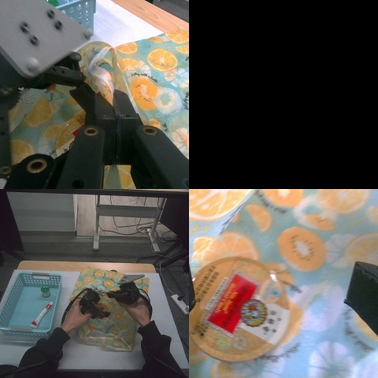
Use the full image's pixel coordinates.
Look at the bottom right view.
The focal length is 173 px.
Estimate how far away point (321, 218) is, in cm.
17.8
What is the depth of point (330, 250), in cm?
16.7
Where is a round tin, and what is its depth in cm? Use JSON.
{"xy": [239, 308], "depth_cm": 11.3}
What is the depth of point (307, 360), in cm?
13.1
